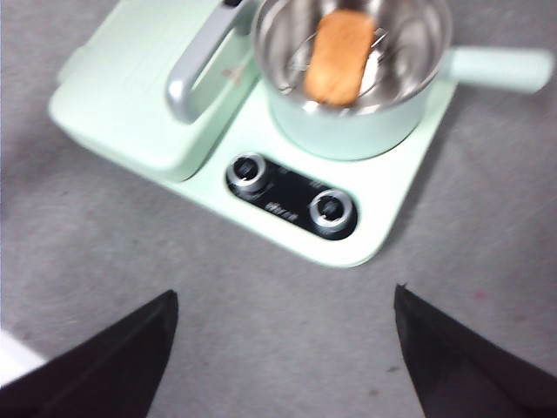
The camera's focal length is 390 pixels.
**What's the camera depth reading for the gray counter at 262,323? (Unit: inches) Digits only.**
15.0

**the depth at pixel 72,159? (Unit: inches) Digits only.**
18.5

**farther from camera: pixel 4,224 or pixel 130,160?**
pixel 4,224

